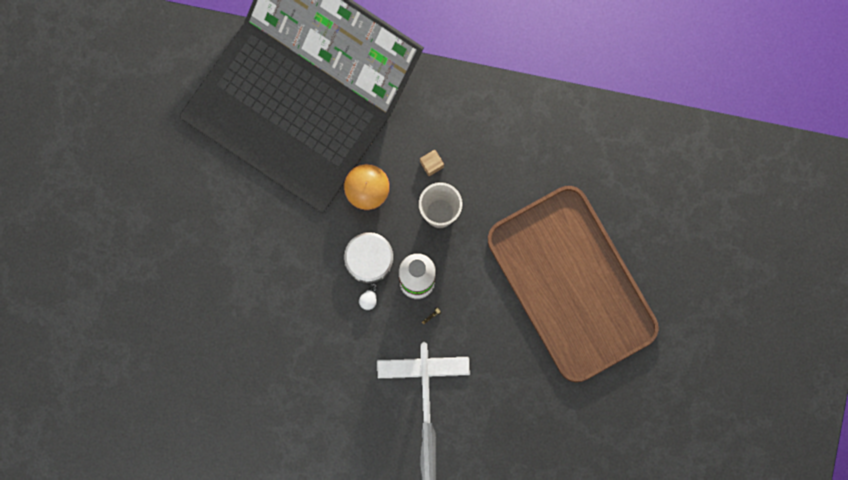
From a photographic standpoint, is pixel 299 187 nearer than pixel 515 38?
Yes

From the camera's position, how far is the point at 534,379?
4.524 metres

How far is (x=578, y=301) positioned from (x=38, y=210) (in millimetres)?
968

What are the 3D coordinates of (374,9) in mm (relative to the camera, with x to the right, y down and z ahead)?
(-106, -495, 5545)

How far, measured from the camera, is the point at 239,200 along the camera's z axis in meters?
4.570

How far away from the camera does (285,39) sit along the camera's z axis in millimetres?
4582

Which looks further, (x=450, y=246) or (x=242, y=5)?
(x=242, y=5)

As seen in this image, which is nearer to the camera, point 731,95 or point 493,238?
point 493,238

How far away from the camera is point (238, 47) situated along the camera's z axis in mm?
4599

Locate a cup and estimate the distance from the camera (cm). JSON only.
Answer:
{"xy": [440, 204], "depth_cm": 456.6}

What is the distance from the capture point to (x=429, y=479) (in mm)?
4129

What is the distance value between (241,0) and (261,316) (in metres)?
1.204

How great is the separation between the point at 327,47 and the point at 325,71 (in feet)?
0.184

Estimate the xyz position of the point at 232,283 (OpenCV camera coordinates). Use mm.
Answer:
(-337, 77, 4547)

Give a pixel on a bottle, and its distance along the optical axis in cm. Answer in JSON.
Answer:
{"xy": [417, 276], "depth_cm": 437.8}

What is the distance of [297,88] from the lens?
4588mm

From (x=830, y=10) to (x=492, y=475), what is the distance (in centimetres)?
157.8

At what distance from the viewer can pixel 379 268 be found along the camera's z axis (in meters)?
4.517

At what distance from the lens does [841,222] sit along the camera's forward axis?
4.568 meters
